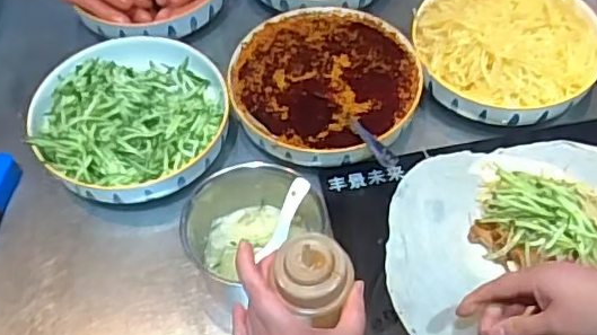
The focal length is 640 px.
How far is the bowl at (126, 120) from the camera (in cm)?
75.7
